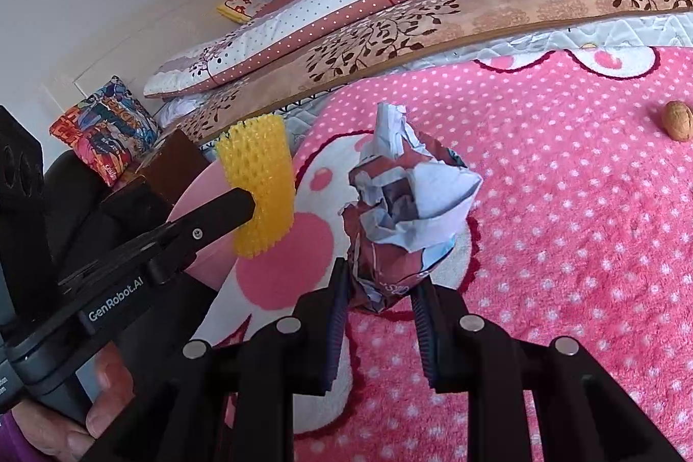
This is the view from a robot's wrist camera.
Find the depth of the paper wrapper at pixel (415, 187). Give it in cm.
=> 8.3
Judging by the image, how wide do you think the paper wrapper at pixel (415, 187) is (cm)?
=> 3.1
